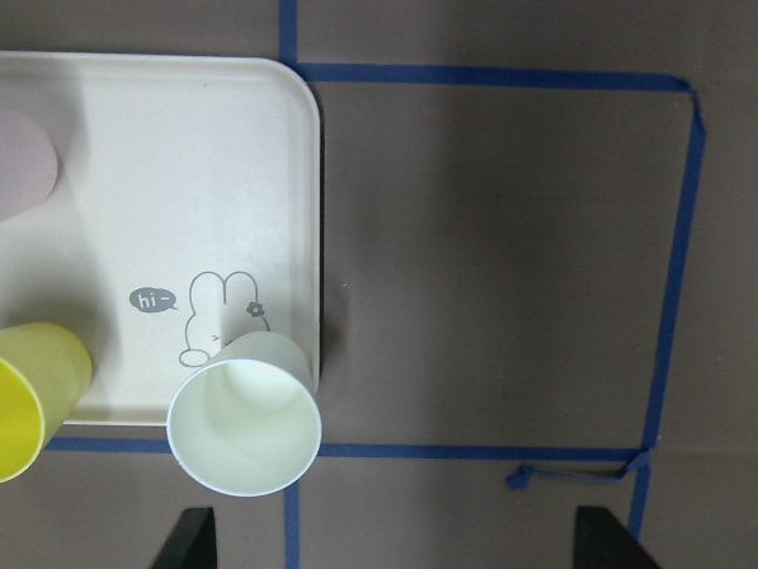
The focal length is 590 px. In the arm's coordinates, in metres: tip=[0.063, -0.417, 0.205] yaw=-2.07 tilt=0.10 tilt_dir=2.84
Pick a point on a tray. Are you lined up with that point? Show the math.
Tray: pixel (172, 244)
Going straight down, the gripper lands at: (369, 325)
Error right in the image ≈ -0.120 m
Error up in the image ≈ 0.054 m
Image right, in the arm's axes = (cos(yaw), sin(yaw)) = (cos(-2.07), sin(-2.07)) = (-0.479, -0.878)
Image up, in the arm's axes = (-sin(yaw), cos(yaw)) = (0.878, -0.479)
Move = error right × image right + error up × image up = -0.120 × (-0.479, -0.878) + 0.054 × (0.878, -0.479) = (0.105, 0.079) m
New position = tip + move = (0.063, -0.417) + (0.105, 0.079) = (0.168, -0.338) m
Distance to move = √(0.105² + 0.079²) = 0.131 m
Lined up (within 0.02 m)? 0.131 ≥ 0.02, so no
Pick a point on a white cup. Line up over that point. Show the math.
White cup: pixel (243, 428)
Going straight down, the gripper lands at: (369, 325)
Error right in the image ≈ -0.079 m
Error up in the image ≈ -0.057 m
Image right, in the arm's axes = (cos(yaw), sin(yaw)) = (cos(-2.07), sin(-2.07)) = (-0.479, -0.878)
Image up, in the arm's axes = (-sin(yaw), cos(yaw)) = (0.878, -0.479)
Move = error right × image right + error up × image up = -0.079 × (-0.479, -0.878) + (-0.057) × (0.878, -0.479) = (-0.012, 0.097) m
New position = tip + move = (0.063, -0.417) + (-0.012, 0.097) = (0.051, -0.320) m
Distance to move = √((-0.012)² + 0.097²) = 0.098 m
Lined up before moving (within 0.02 m)? 0.098 ≥ 0.02, so no
